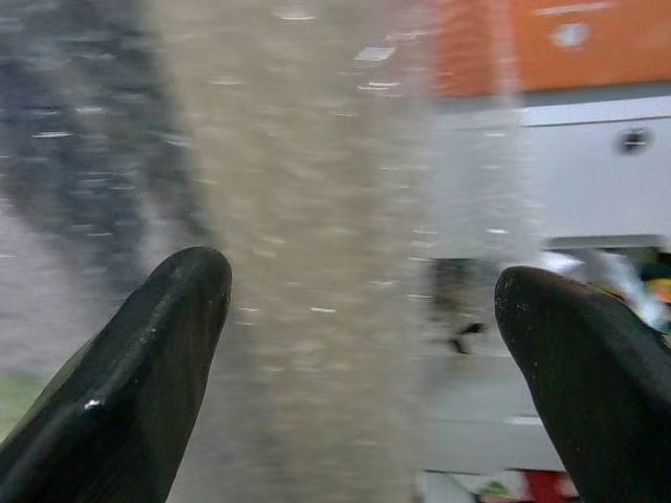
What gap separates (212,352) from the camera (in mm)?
91

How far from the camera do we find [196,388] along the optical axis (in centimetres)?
8.0

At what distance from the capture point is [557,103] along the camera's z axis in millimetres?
348

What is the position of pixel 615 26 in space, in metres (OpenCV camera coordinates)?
(0.202, -0.164, 0.312)

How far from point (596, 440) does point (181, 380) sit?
0.222ft

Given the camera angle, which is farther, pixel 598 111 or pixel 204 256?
pixel 598 111

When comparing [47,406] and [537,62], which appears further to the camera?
[537,62]

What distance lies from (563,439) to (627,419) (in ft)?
0.062

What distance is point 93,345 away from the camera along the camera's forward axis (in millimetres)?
62

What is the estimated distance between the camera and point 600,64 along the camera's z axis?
0.327 meters

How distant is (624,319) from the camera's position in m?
0.067

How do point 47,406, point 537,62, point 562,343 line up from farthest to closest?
point 537,62 → point 562,343 → point 47,406

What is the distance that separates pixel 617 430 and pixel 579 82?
1.140ft

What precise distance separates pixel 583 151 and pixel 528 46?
0.108 meters

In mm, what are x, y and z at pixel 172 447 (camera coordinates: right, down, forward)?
(-27, 32, 70)

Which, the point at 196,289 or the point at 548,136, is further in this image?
the point at 548,136

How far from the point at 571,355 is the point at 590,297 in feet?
0.035

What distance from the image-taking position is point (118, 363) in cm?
5.8

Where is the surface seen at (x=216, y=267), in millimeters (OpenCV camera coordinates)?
(-26, 4, 93)

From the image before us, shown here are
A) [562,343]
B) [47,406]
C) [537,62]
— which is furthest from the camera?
[537,62]

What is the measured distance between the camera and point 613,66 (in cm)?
32.7

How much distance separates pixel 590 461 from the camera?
69 mm
